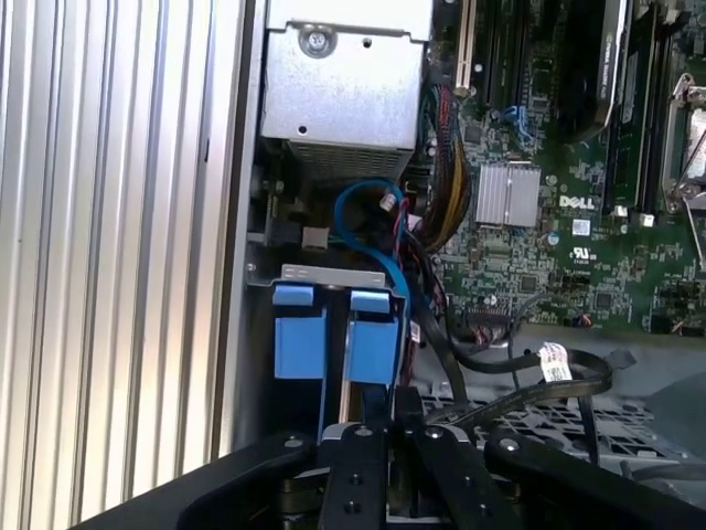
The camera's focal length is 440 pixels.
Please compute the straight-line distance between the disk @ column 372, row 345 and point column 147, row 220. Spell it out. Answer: Twenty-four centimetres
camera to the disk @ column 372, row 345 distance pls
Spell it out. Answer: Nineteen centimetres
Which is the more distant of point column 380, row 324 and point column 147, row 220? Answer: Point column 147, row 220
